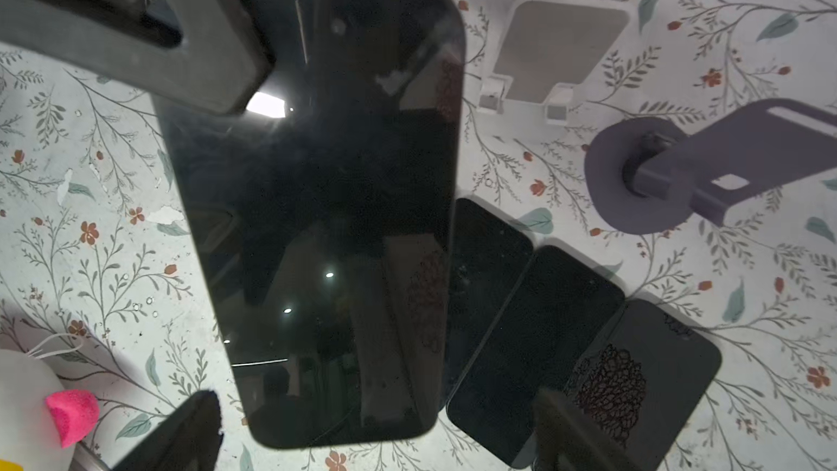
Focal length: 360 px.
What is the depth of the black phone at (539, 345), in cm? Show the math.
Actual span ~ 14.5 cm
Edges: (482, 444), (585, 266)
Span in pixels = sqrt((585 - 482)**2 + (444 - 266)**2) = 206 px
Distance = focal length * actual span / span in pixels = 360 * 14.5 / 206 = 25.3 cm
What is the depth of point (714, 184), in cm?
22.0
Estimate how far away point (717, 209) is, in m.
0.226
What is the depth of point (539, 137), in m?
0.284
